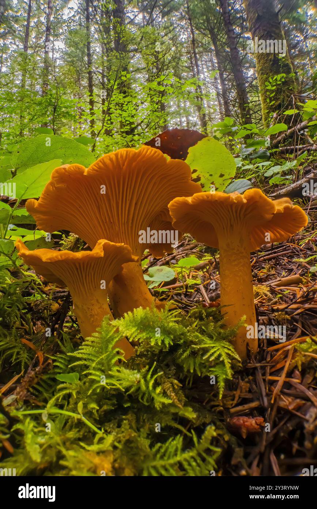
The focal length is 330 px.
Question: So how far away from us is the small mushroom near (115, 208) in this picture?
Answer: 17.1 centimetres

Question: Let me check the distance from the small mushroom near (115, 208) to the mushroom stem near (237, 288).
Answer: 7.3 centimetres

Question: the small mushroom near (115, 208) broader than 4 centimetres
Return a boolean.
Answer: true

